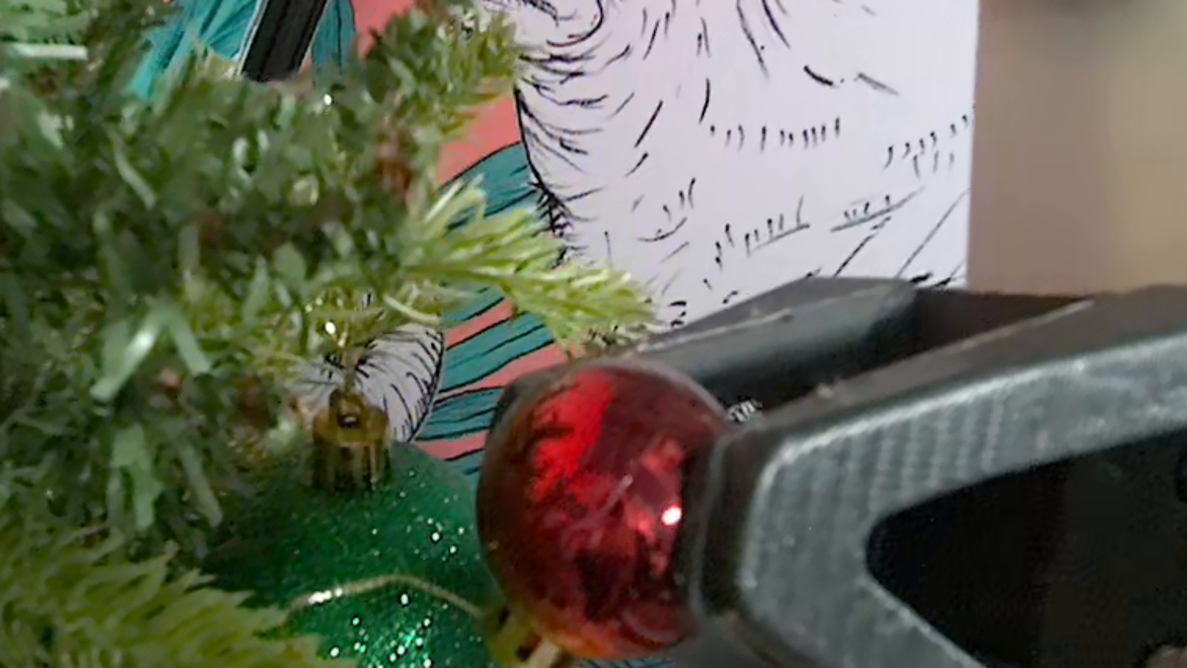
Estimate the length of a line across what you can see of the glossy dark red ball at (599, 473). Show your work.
Real span ≈ 2.7 cm
Opposite edges: (563, 650), (623, 362)
Apparent span = √((623 − 563)² + (650 − 362)²) = 294 px
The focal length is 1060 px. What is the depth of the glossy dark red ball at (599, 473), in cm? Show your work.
Distance from the camera = focal length × real span ÷ apparent span = 1060 × 2.7 ÷ 294 = 9.7 cm
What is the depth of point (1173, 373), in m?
0.10
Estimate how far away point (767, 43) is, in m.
0.66
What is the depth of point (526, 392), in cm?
10.8
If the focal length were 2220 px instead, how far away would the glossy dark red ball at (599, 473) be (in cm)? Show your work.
Distance from the camera = focal length × real span ÷ apparent span = 2220 × 2.7 ÷ 294 = 20.4 cm
